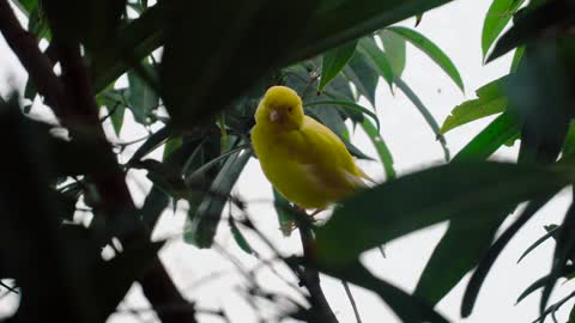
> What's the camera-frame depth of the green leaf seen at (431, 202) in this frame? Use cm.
61.3
